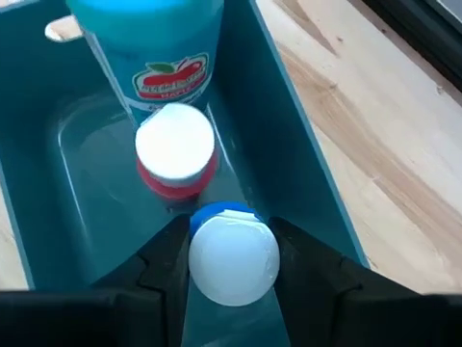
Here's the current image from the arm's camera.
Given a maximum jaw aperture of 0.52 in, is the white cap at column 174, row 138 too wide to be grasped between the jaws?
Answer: Yep.
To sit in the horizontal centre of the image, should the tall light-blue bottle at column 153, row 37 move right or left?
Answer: right
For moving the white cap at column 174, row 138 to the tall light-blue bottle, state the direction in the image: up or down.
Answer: up
